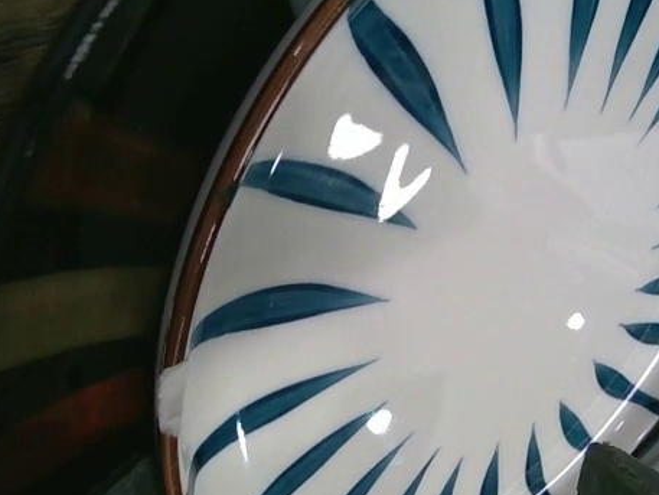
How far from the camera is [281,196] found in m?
0.09

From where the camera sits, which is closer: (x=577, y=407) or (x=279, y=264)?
(x=279, y=264)

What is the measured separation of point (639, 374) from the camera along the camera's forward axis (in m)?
0.20

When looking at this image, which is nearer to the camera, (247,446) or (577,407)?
(247,446)

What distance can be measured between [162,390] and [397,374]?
0.207 feet

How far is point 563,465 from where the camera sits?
0.636 ft

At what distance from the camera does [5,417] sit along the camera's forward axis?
0.234ft

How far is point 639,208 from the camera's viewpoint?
6.20 inches

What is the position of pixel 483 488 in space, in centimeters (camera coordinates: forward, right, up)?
(17.2, 4.9, -7.6)

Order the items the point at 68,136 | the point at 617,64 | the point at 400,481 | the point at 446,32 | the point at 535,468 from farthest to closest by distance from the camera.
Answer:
the point at 535,468 > the point at 400,481 > the point at 617,64 > the point at 446,32 > the point at 68,136

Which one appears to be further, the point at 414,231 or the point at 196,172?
the point at 414,231

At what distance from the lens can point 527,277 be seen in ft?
0.47

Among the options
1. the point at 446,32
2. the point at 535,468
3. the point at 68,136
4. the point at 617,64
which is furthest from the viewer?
the point at 535,468

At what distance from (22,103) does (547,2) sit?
0.298 ft

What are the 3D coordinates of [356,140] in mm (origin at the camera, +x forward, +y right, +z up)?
(96, 5, 18)

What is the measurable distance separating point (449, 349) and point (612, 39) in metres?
0.08

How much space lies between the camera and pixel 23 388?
72 mm

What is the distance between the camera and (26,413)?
7.3cm

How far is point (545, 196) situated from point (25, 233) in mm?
110

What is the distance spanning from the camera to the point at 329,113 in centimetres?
9.0

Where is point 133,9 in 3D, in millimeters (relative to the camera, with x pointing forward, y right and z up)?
(63, -21, 25)
